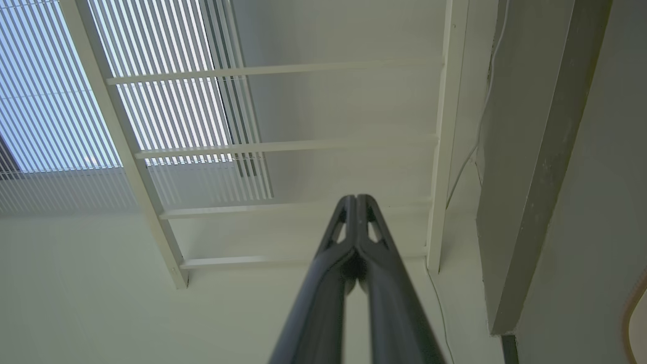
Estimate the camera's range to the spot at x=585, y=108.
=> Roughly 54.8 centimetres
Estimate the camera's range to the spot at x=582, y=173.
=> Roughly 56.9 centimetres
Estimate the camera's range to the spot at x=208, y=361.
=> Roughly 94.5 centimetres
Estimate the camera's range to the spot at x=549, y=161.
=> Roughly 61.3 centimetres
